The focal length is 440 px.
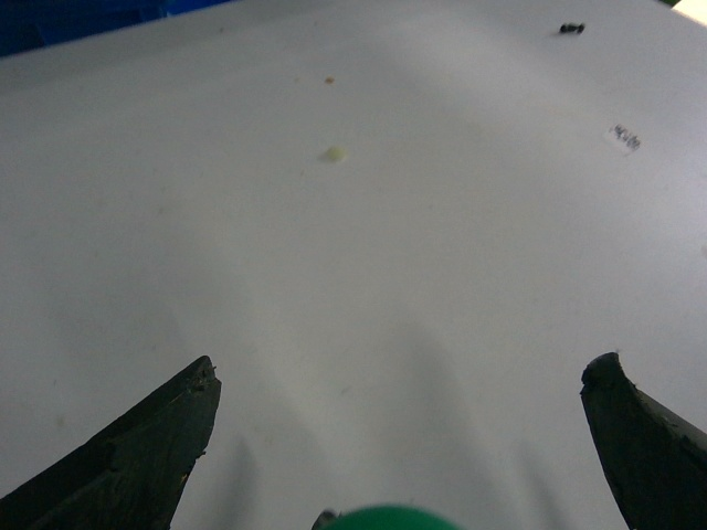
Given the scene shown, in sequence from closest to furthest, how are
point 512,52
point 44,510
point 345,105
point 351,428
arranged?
1. point 44,510
2. point 351,428
3. point 345,105
4. point 512,52

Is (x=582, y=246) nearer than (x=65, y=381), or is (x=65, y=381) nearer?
(x=65, y=381)

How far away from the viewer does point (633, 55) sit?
0.29 metres

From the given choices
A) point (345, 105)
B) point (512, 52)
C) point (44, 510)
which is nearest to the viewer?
point (44, 510)

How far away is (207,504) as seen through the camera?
12.7 cm

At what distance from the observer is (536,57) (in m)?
0.28

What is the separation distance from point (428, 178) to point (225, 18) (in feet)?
0.60

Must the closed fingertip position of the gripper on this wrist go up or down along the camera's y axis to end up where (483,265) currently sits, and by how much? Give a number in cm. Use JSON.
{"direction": "up", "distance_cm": 2.6}

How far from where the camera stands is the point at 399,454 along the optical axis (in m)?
0.14

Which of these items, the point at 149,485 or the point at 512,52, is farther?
the point at 512,52

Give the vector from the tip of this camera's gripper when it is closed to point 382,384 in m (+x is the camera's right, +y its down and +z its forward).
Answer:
(-0.001, 0.015, 0.050)

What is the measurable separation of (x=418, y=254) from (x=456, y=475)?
0.279ft

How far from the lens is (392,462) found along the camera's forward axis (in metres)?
0.14

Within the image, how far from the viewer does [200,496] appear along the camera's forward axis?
0.13 m

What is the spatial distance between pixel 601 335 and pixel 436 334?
0.06 m

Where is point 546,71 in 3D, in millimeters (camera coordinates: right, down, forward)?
(116, -126, 272)

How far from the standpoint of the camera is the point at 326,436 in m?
0.14

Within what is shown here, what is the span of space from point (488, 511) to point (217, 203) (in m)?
0.15

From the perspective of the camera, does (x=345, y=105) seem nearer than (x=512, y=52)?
Yes

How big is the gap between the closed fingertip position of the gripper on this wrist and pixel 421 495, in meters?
0.06

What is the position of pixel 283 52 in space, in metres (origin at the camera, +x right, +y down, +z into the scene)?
(-0.045, -0.132, 0.263)

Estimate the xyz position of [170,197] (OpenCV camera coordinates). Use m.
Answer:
(-0.082, -0.033, 0.192)

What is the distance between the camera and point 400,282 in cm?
17.5

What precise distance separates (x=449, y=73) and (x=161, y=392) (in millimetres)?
247

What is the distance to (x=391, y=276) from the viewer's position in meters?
0.18

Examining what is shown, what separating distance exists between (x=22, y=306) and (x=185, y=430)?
0.380 feet

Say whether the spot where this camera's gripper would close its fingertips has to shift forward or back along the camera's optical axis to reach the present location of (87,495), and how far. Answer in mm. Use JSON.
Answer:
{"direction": "back", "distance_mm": 40}
